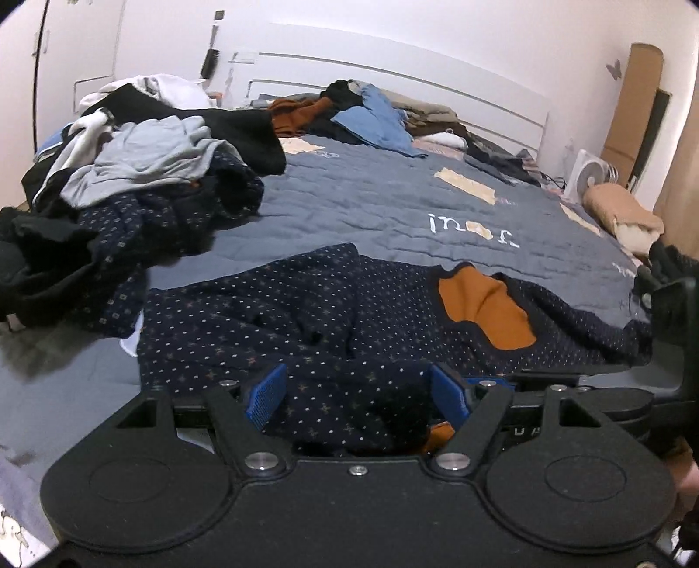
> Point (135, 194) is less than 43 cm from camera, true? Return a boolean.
true
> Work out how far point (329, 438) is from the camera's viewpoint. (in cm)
Close to 16.6 cm.
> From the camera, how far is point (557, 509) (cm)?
Roughly 4.0 cm from the viewpoint.
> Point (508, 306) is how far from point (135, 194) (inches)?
approx 17.5 in
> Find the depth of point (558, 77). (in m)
Estimated at 1.434 m.
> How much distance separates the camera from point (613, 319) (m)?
Somewhere near 0.445 m.
